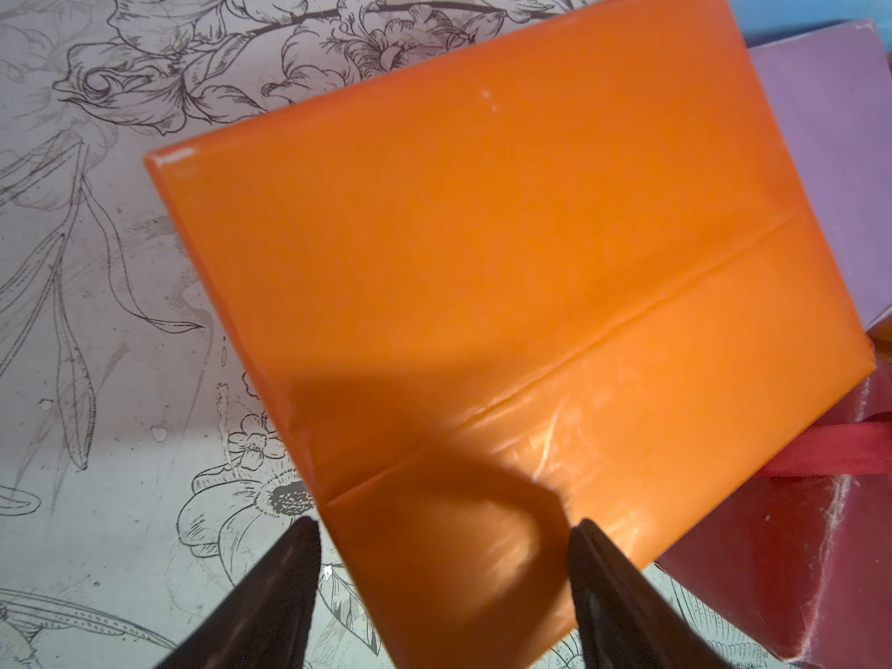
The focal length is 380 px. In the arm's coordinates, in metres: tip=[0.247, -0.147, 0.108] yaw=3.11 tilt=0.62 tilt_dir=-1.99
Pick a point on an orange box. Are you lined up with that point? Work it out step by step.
Orange box: pixel (508, 261)
Going straight down, the gripper lands at: (445, 540)
Error right in the image ≈ 0.014 m
Error up in the image ≈ 0.065 m
Image right, in the arm's axes = (cos(yaw), sin(yaw)) = (cos(3.11), sin(3.11)) = (-1.000, 0.032)
Image up, in the arm's axes = (-sin(yaw), cos(yaw)) = (-0.032, -1.000)
Move = error right × image right + error up × image up = 0.014 × (-1.000, 0.032) + 0.065 × (-0.032, -1.000) = (-0.016, -0.065) m
Goal = tip + move = (0.247, -0.147) + (-0.016, -0.065) = (0.231, -0.212) m
Distance to move = √((-0.016)² + (-0.065)²) = 0.067 m
Lined up (within 0.02 m)? 0.067 ≥ 0.02, so no
